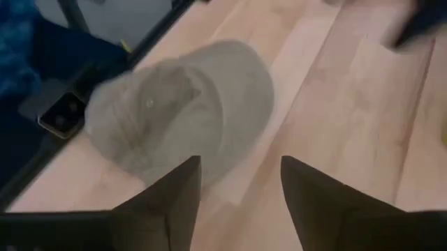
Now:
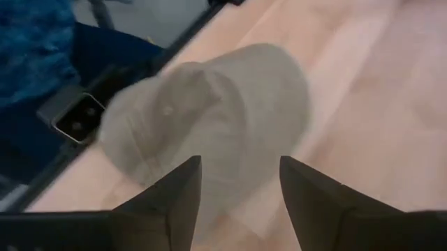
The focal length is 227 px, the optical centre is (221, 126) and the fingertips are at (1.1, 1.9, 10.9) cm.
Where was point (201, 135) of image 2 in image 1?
[183, 125]
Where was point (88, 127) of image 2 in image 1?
[70, 122]
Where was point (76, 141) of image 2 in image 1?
[58, 135]
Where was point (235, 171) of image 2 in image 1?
[214, 153]
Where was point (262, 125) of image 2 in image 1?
[234, 115]
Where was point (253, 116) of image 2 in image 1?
[227, 108]
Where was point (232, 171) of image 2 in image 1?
[211, 152]
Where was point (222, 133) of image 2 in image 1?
[201, 121]
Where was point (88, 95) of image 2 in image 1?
[70, 91]
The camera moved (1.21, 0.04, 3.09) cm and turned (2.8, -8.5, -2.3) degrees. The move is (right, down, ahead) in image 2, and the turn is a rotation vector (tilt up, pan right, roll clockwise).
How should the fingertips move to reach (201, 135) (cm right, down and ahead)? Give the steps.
Match in image 1: (183, 125)
Lens distortion: small
With the camera's turn undone = (183, 125) rotated by (-2.8, 8.5, 2.3) degrees = (217, 135)
Shift in x = 217 - 201 = 16 px
Pixels from centre = 217 - 221 = -4 px
Depth = (focal length · move right - pixels from centre · move ahead) / shift = (227 · 1.21 - (-4) · 3.09) / 16 = (274.67 - (-12.36)) / 16 = 287.03 / 16 = 17.9 cm
Right of the camera = (x - centre x) · depth / focal length = (201 - 221) · 17.9 / 227 = -1.6 cm
Down from the camera = (y - centre y) · depth / focal length = (135 - 126) · 17.9 / 227 = 0.7 cm
Offset = (right, down, depth) - fingertips = (-1.6, 0.7, 17.9) - (1.1, 1.9, 10.9) = (-2.7, -1.2, 7.0) cm
Between the fingers? no
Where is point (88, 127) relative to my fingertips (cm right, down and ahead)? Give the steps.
Match in image 1: (70, 122)
Lens distortion: small
With the camera's turn undone = (70, 122) rotated by (-2.8, 8.5, 2.3) degrees = (115, 128)
Shift in x = 115 - 88 = 27 px
Pixels from centre = 115 - 221 = -106 px
Depth = (focal length · move right - pixels from centre · move ahead) / shift = (227 · 1.21 - (-106) · 3.09) / 27 = (274.67 - (-327.54)) / 27 = 602.21 / 27 = 22.3 cm
Right of the camera = (x - centre x) · depth / focal length = (88 - 221) · 22.3 / 227 = -13.1 cm
Down from the camera = (y - centre y) · depth / focal length = (127 - 126) · 22.3 / 227 = 0.1 cm
Offset = (right, down, depth) - fingertips = (-13.1, 0.1, 22.3) - (1.1, 1.9, 10.9) = (-14.2, -1.8, 11.4) cm
Between the fingers? no
